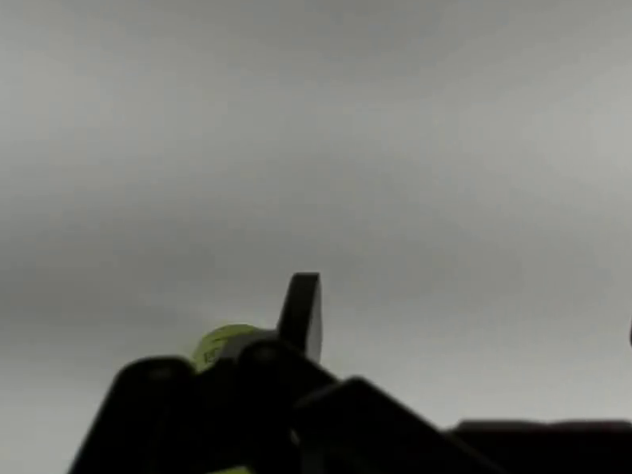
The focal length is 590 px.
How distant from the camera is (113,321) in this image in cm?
49.9

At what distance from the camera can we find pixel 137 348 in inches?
20.07

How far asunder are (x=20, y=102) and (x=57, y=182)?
6.0cm

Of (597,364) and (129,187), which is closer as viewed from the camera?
(129,187)

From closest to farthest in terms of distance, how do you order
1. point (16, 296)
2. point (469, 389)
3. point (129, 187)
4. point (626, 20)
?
point (626, 20) → point (129, 187) → point (16, 296) → point (469, 389)

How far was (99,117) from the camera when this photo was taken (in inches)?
16.71

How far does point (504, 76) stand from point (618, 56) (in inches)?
3.22

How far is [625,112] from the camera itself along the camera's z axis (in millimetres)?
412

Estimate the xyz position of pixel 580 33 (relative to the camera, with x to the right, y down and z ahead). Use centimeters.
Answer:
(18.3, -14.1, 38.9)

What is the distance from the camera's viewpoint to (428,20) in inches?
15.31

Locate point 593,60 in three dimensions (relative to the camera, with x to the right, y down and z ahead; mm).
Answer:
(196, -125, 396)

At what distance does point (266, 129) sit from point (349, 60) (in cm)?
7.7

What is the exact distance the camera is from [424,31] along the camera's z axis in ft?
1.288

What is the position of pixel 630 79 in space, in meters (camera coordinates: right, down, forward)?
(0.226, -0.113, 0.401)

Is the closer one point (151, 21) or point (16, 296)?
point (151, 21)

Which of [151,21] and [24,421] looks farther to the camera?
[24,421]

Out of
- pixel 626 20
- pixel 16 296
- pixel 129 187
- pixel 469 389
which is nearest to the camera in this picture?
pixel 626 20

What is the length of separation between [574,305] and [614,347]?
63 mm

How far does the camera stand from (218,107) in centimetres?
41.9

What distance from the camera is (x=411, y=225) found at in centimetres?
45.6

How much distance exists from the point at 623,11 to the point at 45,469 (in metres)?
0.616

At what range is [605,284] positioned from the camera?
0.476 meters

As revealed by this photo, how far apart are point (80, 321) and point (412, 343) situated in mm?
276
